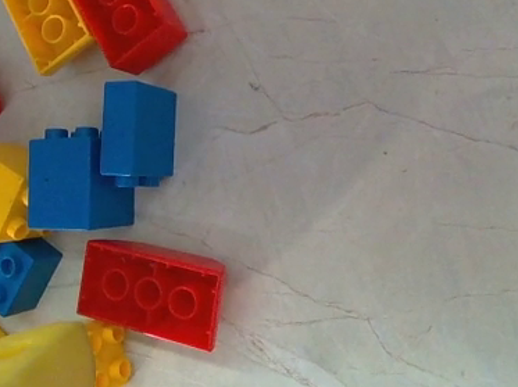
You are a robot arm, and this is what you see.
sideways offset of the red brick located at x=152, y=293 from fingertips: Left by 6.3cm
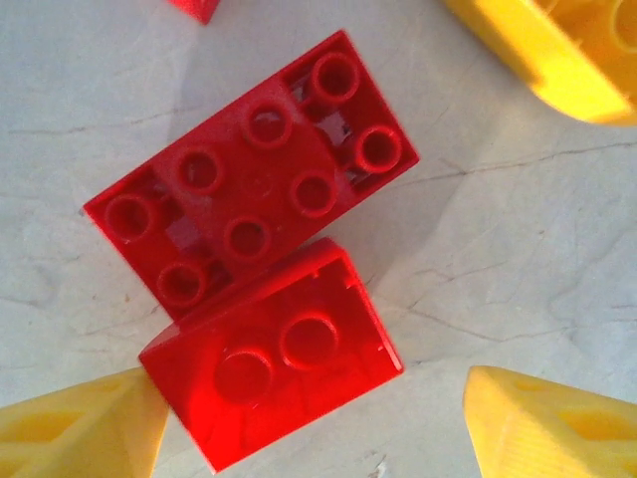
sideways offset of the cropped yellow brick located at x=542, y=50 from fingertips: Right by 4.9cm
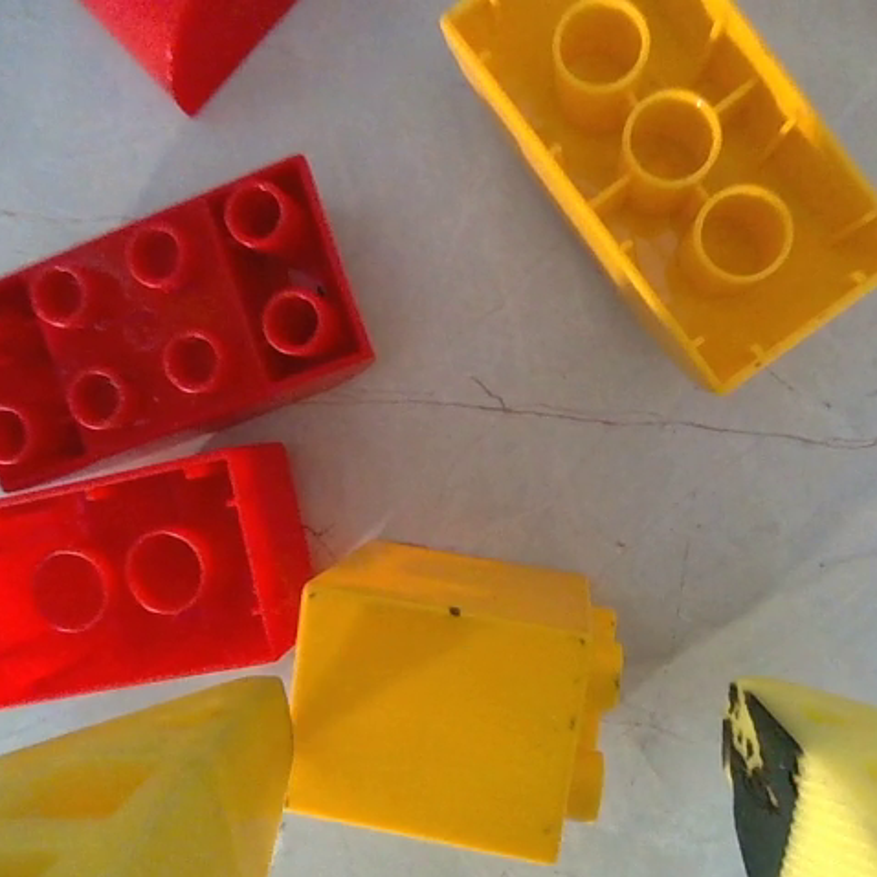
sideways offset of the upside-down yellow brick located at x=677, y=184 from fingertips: Right by 2.3cm
